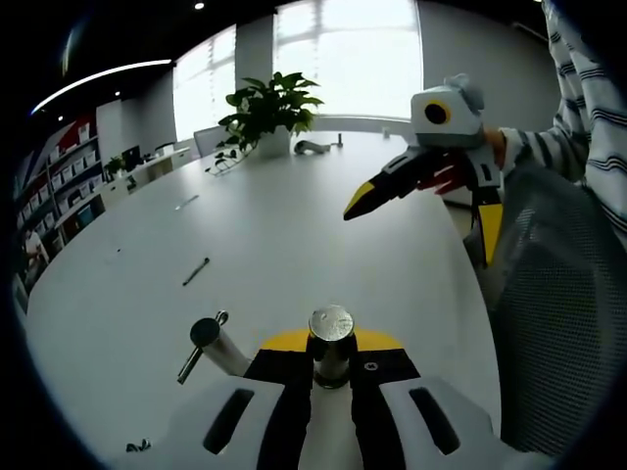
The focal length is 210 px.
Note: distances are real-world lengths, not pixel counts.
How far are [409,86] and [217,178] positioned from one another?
220.1cm

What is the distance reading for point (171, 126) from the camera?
2.741m

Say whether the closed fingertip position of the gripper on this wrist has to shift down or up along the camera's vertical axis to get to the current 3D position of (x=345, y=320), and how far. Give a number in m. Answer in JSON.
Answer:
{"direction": "up", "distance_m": 0.023}

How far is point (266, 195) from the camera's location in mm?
414

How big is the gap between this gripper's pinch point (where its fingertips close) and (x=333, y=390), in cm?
4.8

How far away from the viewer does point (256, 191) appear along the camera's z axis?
43.6 cm

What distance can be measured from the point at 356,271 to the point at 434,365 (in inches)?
5.01

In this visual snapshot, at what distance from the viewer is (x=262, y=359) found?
0.076 m

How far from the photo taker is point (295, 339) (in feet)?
0.309

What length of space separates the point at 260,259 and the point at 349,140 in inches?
43.39

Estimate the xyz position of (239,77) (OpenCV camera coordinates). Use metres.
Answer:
(-1.190, -2.197, 1.973)

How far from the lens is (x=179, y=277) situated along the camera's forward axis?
210 mm

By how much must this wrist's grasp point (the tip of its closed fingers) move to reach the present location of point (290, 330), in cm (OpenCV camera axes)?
(-3.5, 1.8, 4.7)

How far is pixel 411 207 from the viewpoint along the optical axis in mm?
354

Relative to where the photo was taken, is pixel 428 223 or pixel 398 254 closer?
pixel 398 254

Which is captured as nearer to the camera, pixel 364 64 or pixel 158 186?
pixel 158 186

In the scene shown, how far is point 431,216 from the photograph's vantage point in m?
0.321

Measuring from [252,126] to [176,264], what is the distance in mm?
628

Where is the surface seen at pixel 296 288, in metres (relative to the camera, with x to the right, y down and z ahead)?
(-0.031, 0.048, 0.202)

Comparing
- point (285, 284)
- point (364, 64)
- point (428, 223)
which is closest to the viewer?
point (285, 284)

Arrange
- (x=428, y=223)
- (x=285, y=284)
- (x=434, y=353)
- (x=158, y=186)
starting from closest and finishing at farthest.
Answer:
1. (x=434, y=353)
2. (x=285, y=284)
3. (x=428, y=223)
4. (x=158, y=186)

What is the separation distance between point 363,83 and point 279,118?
180.7cm

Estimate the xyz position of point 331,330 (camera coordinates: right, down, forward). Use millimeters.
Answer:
(2, 39, 83)

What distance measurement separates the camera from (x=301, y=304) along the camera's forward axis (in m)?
0.186

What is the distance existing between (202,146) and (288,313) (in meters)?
1.602

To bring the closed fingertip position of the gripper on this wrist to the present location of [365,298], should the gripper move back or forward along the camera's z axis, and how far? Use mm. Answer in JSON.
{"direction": "forward", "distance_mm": 75}

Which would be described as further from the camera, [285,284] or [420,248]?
[420,248]
